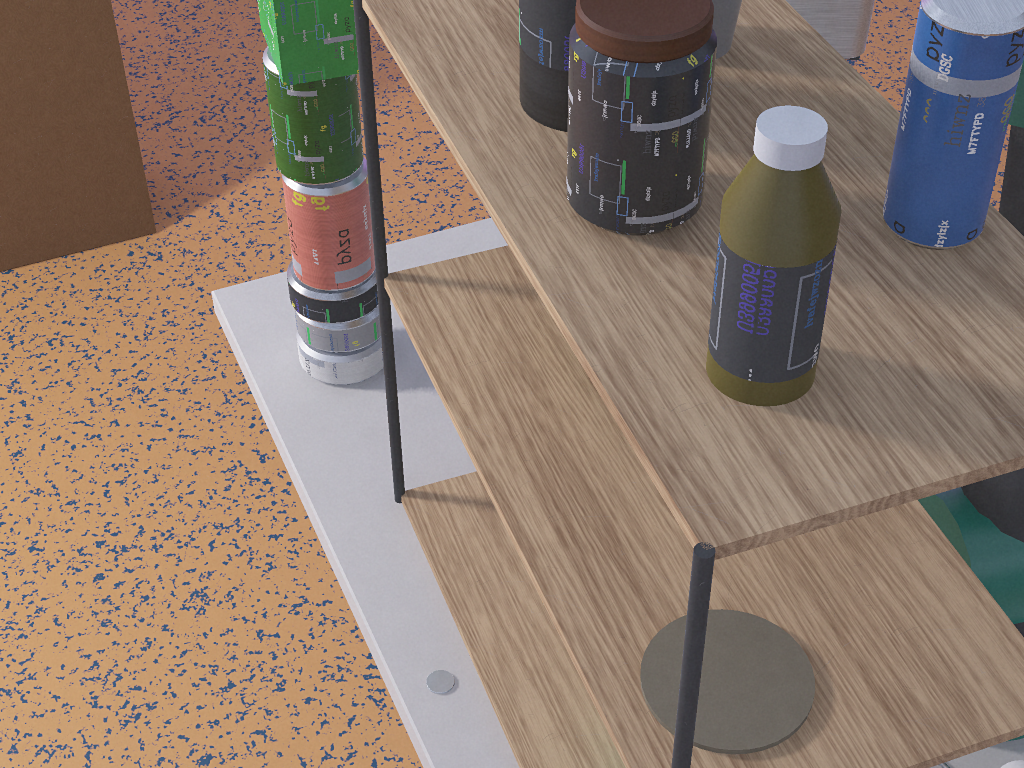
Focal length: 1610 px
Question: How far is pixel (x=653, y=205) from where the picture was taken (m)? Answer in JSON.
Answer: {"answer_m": 0.83}

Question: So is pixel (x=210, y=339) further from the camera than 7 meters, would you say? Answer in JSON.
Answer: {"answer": false}

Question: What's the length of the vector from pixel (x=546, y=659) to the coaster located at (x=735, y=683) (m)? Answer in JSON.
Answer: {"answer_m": 0.33}

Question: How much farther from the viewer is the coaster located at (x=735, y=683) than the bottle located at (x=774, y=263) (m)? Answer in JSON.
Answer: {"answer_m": 0.22}

